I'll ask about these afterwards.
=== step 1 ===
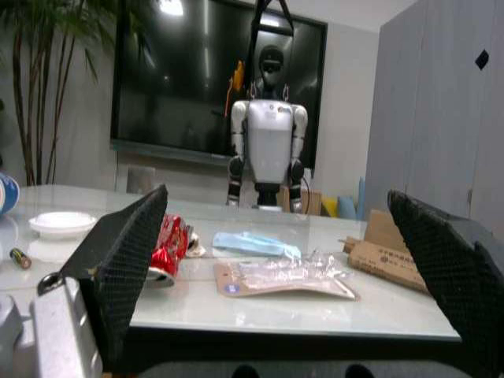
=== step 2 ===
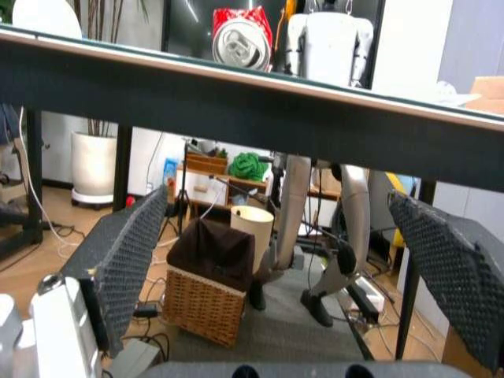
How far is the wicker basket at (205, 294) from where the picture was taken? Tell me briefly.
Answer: About 945 millimetres from the camera.
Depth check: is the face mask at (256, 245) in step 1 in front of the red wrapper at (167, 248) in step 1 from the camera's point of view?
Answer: no
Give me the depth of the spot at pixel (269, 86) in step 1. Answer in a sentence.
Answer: It's roughly 1170 millimetres from the lens.
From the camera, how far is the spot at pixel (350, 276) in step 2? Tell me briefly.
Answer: Maybe 1061 millimetres.
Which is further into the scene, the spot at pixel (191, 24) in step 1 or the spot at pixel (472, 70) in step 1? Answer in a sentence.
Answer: The spot at pixel (191, 24) in step 1 sits farther back.
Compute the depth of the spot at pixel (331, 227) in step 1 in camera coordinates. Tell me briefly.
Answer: Somewhere near 864 millimetres.
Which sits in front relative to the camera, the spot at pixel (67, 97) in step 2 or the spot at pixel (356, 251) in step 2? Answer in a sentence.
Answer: The spot at pixel (67, 97) in step 2 is nearer.
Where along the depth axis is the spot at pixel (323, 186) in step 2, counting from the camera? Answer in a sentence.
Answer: Its depth is about 2359 millimetres.
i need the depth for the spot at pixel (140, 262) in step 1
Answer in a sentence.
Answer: The camera is 92 millimetres from the spot at pixel (140, 262) in step 1.
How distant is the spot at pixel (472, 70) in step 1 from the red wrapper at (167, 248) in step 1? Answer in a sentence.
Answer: It comes to 1571 millimetres.
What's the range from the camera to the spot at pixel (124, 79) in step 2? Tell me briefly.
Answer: Roughly 210 millimetres.
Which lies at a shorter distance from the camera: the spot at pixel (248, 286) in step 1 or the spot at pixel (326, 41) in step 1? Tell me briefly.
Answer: Should be the spot at pixel (248, 286) in step 1.
